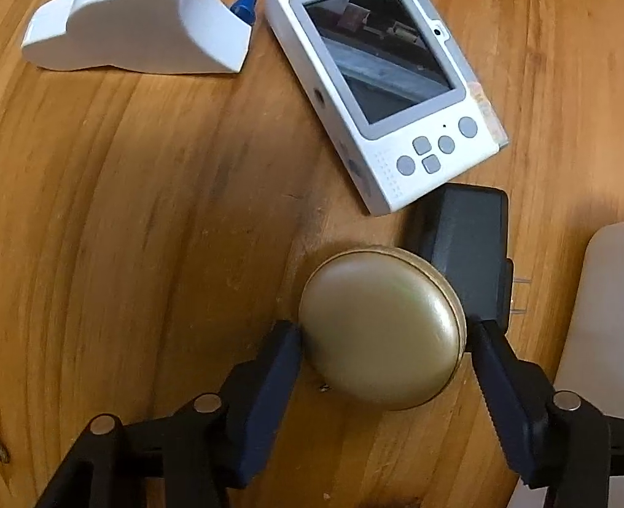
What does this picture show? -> It shows a black gripper with its fingers on either side of a round gold object on a wooden surface, with a black plug adapter, a white handheld device and other pale items nearby.
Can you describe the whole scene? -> A black two-fingered gripper is positioned around a round gold object on a wooden surface. Just beyond it are a black plug adapter with metal prongs and a white handheld device with a screen and grey buttons. Part of a white plastic object shows at the top left, and a pale object with a rounded corner is at the right edge.
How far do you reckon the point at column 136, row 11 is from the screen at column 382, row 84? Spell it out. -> eight centimetres
